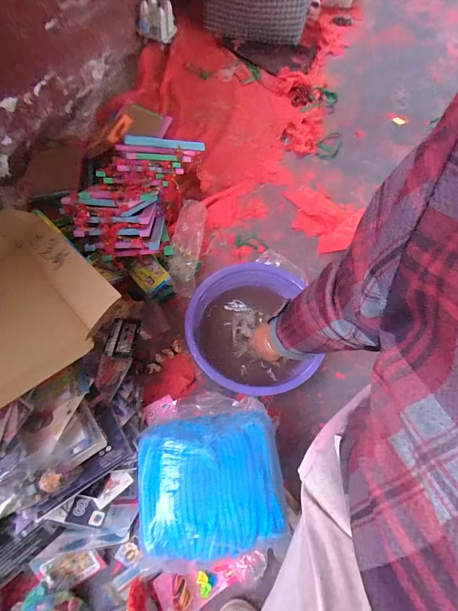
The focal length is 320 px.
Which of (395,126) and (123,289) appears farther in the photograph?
(395,126)

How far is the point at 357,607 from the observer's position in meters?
0.238

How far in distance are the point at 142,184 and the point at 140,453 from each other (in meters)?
0.609

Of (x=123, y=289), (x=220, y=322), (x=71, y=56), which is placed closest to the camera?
(x=220, y=322)

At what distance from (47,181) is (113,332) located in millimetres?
654

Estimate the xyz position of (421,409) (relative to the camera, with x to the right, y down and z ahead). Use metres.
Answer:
(0.096, 0.052, 0.162)

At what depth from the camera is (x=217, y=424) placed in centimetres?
54.9

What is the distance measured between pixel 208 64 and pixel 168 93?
27.9 centimetres

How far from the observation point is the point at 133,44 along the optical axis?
4.276 feet

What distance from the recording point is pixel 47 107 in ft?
3.345

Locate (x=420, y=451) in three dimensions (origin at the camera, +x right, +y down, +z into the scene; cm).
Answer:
(9.1, 6.9, 15.4)

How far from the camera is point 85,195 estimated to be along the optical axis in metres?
0.761

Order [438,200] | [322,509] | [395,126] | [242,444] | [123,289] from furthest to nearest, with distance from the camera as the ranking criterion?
1. [395,126]
2. [123,289]
3. [242,444]
4. [322,509]
5. [438,200]

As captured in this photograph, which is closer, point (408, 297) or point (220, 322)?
point (408, 297)

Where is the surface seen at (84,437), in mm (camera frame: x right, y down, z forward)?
(-239, 218, 537)

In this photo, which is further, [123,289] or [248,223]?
[248,223]

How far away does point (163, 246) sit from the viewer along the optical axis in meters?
0.757

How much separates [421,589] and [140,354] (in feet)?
2.173

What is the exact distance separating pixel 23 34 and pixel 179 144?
46.8cm

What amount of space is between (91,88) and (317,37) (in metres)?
1.010

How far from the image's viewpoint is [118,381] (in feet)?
2.097

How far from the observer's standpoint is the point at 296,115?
1175 mm

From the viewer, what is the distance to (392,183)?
0.752 feet
